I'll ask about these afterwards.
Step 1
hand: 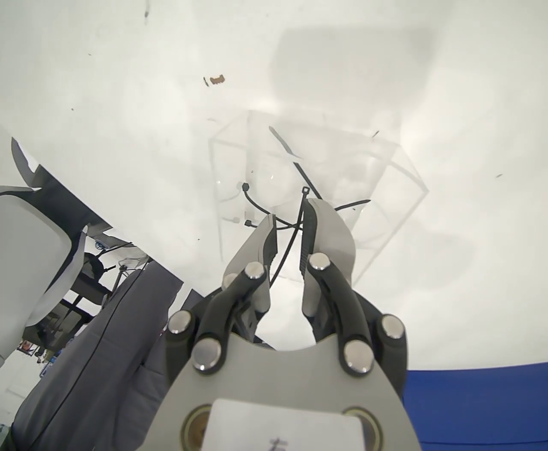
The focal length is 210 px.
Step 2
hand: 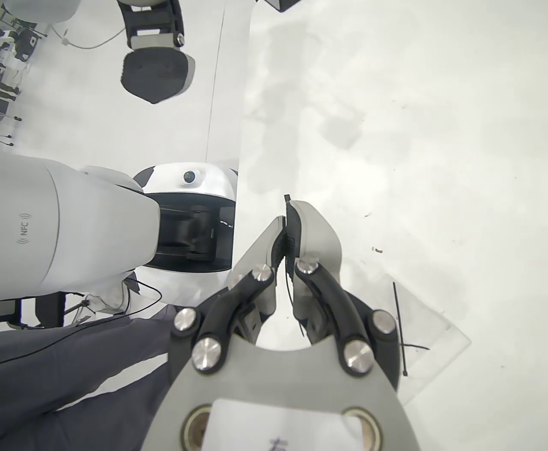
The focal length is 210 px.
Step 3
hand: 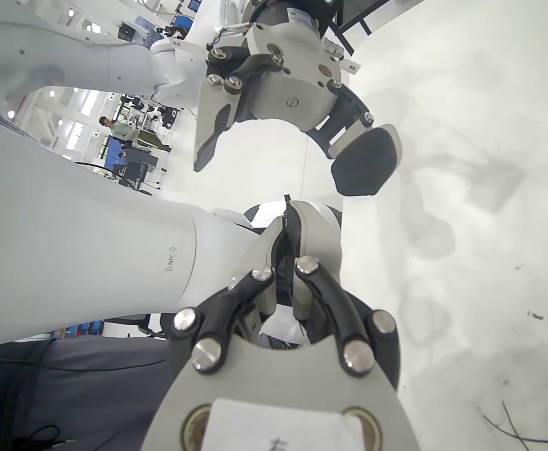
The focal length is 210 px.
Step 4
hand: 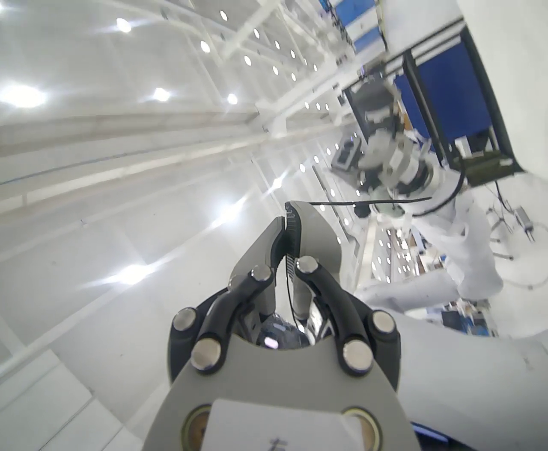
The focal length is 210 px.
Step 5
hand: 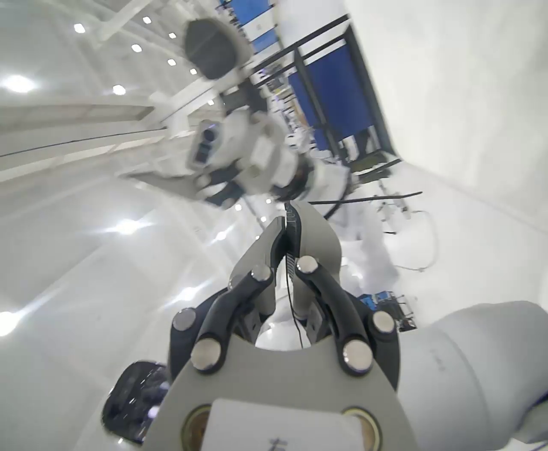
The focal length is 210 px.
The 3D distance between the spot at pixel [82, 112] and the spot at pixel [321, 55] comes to 396.6 cm.
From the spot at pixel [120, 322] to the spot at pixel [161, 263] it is 111.6 cm.
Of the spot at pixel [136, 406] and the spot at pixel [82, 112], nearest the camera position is the spot at pixel [136, 406].
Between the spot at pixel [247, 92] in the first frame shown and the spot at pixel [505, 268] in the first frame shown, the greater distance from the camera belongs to the spot at pixel [505, 268] in the first frame shown.
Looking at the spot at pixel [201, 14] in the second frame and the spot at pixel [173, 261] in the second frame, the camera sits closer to the spot at pixel [173, 261] in the second frame.
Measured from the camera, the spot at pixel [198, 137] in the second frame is 126.1 cm away.
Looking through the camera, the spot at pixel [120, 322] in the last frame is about 297.0 cm away.
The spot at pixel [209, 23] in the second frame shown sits 135.1 cm from the camera.
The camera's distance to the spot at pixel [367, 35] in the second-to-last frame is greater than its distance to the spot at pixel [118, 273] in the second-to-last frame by 122.6 cm.
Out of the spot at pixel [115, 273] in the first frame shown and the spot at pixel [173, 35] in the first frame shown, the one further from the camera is the spot at pixel [115, 273] in the first frame shown.
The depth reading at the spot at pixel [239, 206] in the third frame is 173.7 cm.
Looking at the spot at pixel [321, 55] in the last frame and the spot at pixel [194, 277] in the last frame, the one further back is the spot at pixel [194, 277] in the last frame.
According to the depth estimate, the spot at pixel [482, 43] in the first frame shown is 7.5 cm from the camera.
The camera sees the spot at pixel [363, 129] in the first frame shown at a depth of 10.6 cm.
